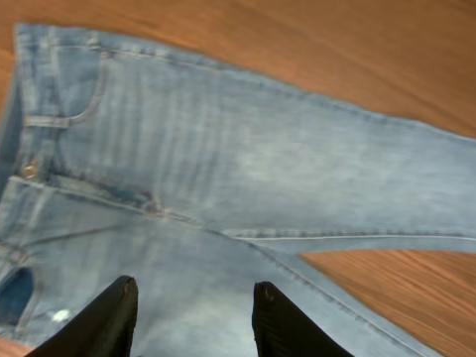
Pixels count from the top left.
sideways offset the jeans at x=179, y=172 vs gripper
Use cm.

left 2.3

Compute the distance along the gripper's forward axis from the finger tips to the jeans. Use cm. Digits only.

31.9

